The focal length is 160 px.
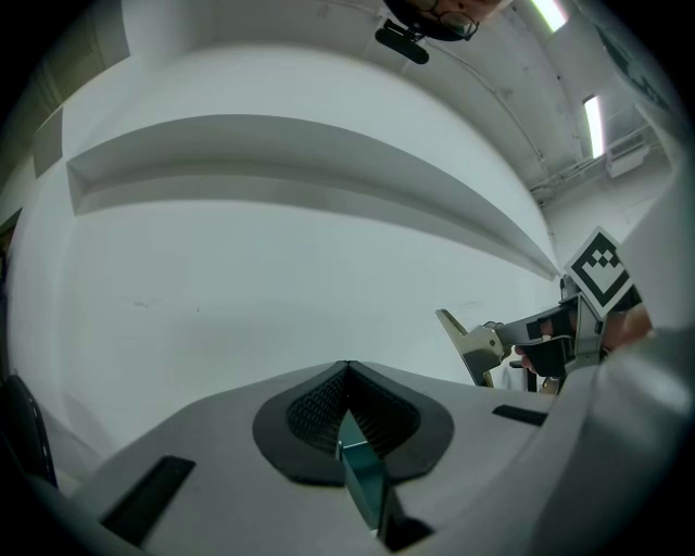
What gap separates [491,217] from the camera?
679mm

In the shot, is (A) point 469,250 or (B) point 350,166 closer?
(B) point 350,166

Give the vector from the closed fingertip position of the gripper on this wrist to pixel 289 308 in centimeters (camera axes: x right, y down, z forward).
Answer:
(-14.0, 1.7, 25.2)

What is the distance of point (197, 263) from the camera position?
307 millimetres

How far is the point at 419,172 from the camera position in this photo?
0.470m

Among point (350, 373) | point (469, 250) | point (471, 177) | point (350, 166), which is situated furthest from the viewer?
point (469, 250)

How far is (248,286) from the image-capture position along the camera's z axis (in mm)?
340

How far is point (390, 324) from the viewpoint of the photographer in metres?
0.439

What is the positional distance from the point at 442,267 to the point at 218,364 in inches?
29.12

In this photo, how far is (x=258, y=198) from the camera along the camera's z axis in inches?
15.43

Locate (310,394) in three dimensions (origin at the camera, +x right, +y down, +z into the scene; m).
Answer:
(-0.017, 0.055, 0.067)

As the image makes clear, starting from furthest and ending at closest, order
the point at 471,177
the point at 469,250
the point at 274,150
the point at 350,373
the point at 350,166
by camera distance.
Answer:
1. the point at 469,250
2. the point at 471,177
3. the point at 350,166
4. the point at 274,150
5. the point at 350,373

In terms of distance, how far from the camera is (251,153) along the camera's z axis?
37.3cm

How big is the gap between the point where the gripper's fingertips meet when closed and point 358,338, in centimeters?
30.7

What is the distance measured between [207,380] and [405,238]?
680 mm

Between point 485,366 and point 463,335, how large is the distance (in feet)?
0.179

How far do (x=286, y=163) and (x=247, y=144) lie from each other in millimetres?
129

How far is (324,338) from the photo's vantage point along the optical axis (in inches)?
14.65

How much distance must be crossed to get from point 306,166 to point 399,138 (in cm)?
30.3

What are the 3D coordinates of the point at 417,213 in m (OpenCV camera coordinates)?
(0.276, -0.255, 0.588)

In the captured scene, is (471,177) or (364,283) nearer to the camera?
(364,283)

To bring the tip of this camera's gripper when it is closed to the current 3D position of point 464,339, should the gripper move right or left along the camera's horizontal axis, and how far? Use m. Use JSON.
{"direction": "right", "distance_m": 0.159}

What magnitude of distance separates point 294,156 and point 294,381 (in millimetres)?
551

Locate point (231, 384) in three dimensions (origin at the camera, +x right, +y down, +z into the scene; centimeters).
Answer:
(-25.3, 23.5, 27.8)

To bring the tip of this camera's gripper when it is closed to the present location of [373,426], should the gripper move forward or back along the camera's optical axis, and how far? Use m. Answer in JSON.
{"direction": "back", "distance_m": 0.034}

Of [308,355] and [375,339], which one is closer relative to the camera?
[308,355]

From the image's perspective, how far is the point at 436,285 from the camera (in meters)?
0.535
